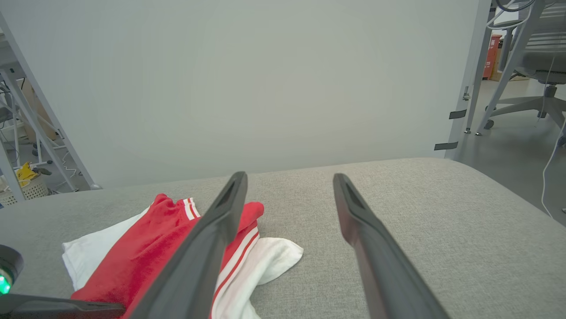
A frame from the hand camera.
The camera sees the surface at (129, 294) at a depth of 18.4 cm.
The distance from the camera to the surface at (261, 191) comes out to 38.1 cm.
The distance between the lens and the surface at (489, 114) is 130.9 cm.
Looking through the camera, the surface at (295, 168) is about 67.8 cm away.
